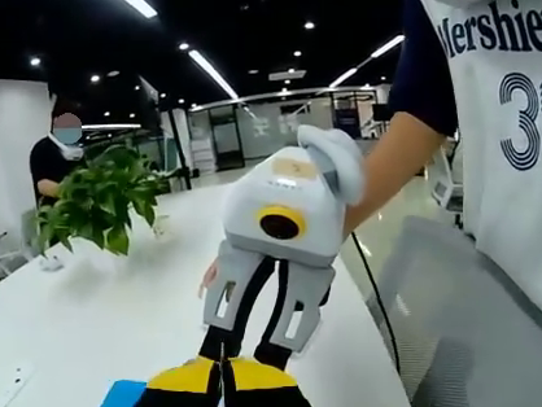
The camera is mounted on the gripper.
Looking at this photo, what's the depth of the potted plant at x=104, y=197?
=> It's about 0.55m away.
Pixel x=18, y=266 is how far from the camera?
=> 1.61m.
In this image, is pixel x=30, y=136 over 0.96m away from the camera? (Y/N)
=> Y
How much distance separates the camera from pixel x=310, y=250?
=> 0.17m or so.
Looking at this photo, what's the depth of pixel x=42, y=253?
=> 0.50m or so.
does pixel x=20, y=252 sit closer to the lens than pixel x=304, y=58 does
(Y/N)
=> Y
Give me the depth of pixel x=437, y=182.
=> 2.02m, roughly.
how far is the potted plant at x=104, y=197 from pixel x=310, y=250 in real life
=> Estimated: 0.57m.
